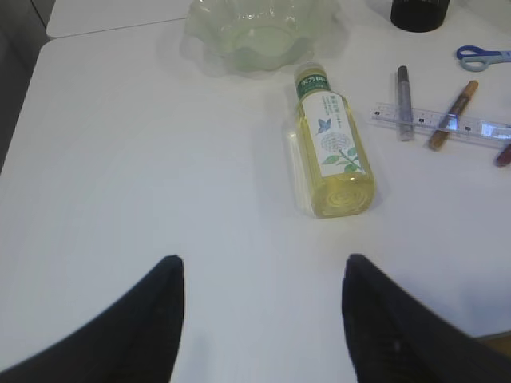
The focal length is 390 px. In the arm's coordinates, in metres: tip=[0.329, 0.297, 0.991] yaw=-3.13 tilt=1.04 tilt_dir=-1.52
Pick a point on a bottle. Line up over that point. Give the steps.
Bottle: pixel (336, 163)
Going straight down, the gripper lands: below the image
Offset right in the image ≈ 0.062 m
Offset up in the image ≈ 0.194 m
Image right, in the arm's axes = (cos(yaw), sin(yaw)) = (cos(-3.13), sin(-3.13)) = (-1.000, -0.012)
Image up, in the arm's axes = (-sin(yaw), cos(yaw)) = (0.012, -1.000)
Move = offset right × image right + offset up × image up = 0.062 × (-1.000, -0.012) + 0.194 × (0.012, -1.000) = (-0.060, -0.195) m
New position = tip + move = (0.329, 0.297) + (-0.060, -0.195) = (0.269, 0.102) m
Length of the move = √((-0.060)² + (-0.195)²) = 0.204 m
Lined up before moving (within 0.02 m)? 0.204 ≥ 0.02, so no
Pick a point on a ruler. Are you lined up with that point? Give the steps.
Ruler: pixel (469, 129)
Going straight down, the gripper lands: below the image
Offset right in the image ≈ 0.225 m
Offset up in the image ≈ 0.277 m
Image right, in the arm's axes = (cos(yaw), sin(yaw)) = (cos(-3.13), sin(-3.13)) = (-1.000, -0.012)
Image up, in the arm's axes = (-sin(yaw), cos(yaw)) = (0.012, -1.000)
Move = offset right × image right + offset up × image up = 0.225 × (-1.000, -0.012) + 0.277 × (0.012, -1.000) = (-0.222, -0.280) m
New position = tip + move = (0.329, 0.297) + (-0.222, -0.280) = (0.107, 0.017) m
Length of the move = √((-0.222)² + (-0.280)²) = 0.357 m
Lined up (within 0.02 m)? 0.357 ≥ 0.02, so no
